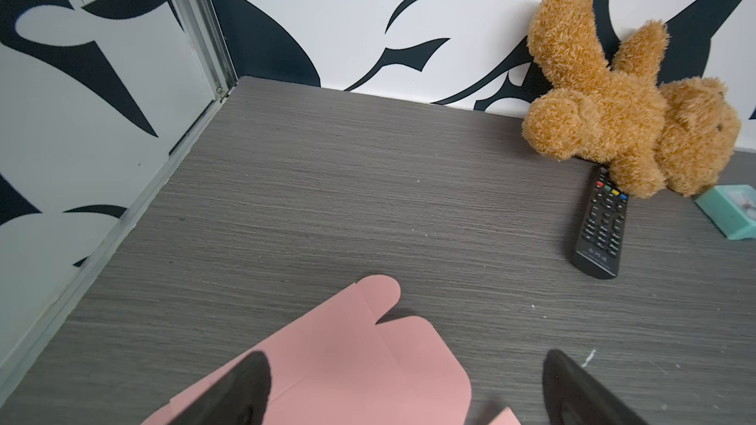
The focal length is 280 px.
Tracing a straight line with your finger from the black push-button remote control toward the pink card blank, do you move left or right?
left
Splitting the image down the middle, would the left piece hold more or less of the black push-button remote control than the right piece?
less
